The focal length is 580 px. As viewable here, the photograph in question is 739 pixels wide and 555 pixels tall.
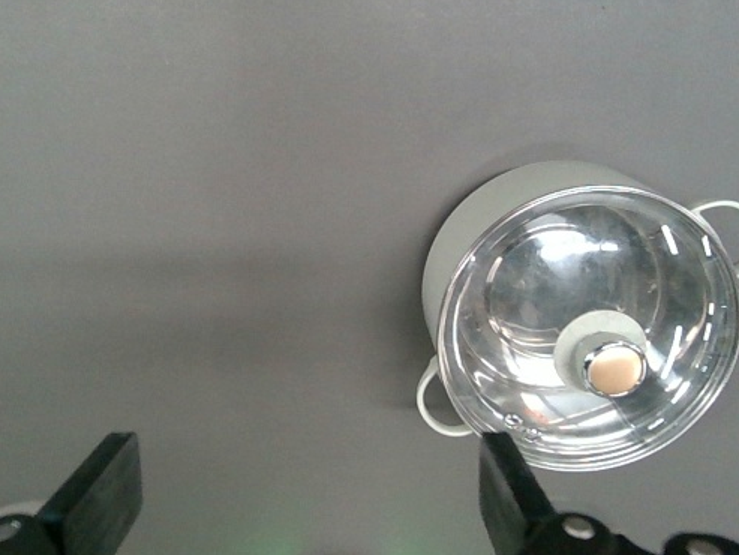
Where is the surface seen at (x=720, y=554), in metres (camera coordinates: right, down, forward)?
(0.057, 0.045, 0.099)

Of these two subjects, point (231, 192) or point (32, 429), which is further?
point (32, 429)

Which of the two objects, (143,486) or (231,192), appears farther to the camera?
(143,486)

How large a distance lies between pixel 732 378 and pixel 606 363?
0.305m

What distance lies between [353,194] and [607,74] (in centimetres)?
26.0

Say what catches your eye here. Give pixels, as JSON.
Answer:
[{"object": "pot", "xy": [580, 314]}]

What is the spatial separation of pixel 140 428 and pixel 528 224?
1.568ft

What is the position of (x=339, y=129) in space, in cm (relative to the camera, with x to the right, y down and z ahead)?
(-2.9, -14.2, 54.9)

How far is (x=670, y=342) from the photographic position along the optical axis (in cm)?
52.4

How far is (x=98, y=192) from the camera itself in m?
0.566

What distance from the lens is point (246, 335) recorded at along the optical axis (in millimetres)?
617

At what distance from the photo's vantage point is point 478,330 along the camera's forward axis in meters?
0.533

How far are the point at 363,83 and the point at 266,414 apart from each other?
1.212 feet

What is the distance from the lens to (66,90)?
533 mm

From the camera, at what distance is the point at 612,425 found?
516 mm

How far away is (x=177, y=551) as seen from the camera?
709 mm

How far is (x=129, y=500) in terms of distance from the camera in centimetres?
14.5

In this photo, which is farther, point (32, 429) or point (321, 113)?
point (32, 429)
